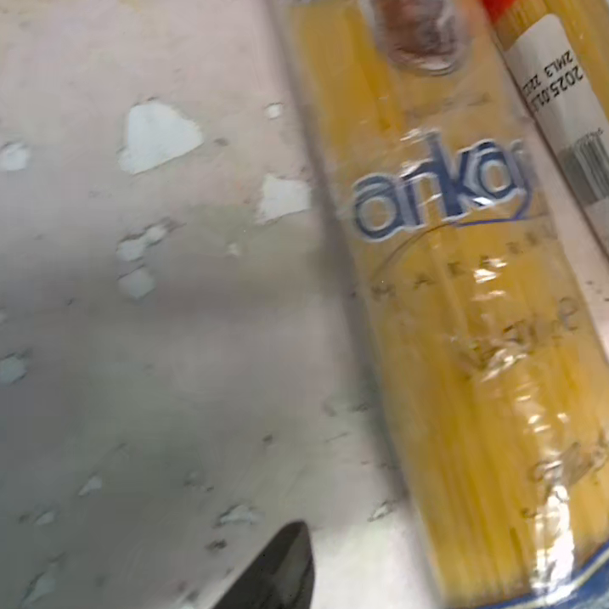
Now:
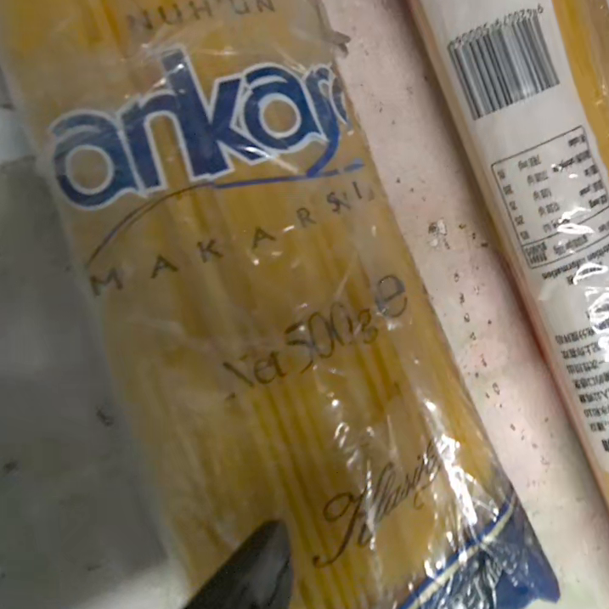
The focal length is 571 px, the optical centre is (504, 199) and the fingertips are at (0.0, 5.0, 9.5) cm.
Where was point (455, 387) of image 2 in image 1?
out of view
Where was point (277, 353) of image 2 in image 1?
[497, 347]
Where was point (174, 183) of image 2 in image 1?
[431, 222]
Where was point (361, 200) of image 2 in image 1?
[547, 238]
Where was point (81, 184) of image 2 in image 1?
[370, 224]
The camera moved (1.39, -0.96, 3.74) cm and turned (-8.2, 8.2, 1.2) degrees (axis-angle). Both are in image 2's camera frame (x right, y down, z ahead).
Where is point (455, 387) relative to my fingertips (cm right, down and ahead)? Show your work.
Same point in image 1: out of view, so can't triangulate
Estimated depth ≈ 13.2 cm
Right of the camera ≈ -1.1 cm
Down from the camera ≈ 4.0 cm
From the fingertips = (right, down, depth) - fingertips = (-1.1, 4.0, 13.2) - (0.0, 5.0, 9.5) = (-1.1, -1.0, 3.7) cm
Between the fingers? no
